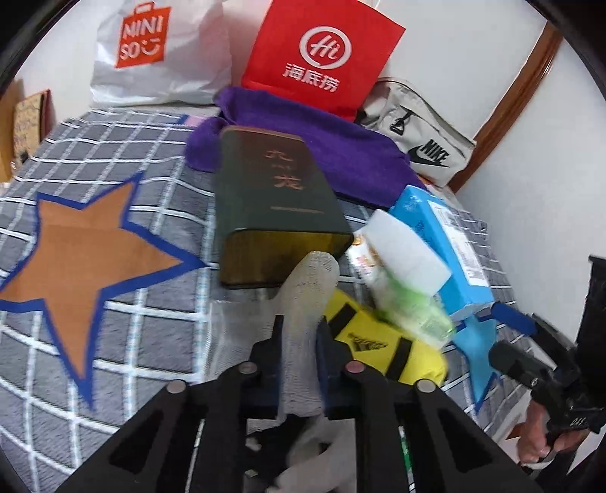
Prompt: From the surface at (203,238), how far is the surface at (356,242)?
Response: They're about 14.0 centimetres apart.

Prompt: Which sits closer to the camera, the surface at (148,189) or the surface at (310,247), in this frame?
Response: The surface at (310,247).

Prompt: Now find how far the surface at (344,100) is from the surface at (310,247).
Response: Roughly 36.6 centimetres in a straight line.

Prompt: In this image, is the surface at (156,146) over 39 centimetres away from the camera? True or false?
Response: false

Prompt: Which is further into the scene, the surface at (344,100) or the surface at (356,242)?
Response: Farther: the surface at (344,100)

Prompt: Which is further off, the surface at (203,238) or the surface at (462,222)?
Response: The surface at (462,222), it's more distant.

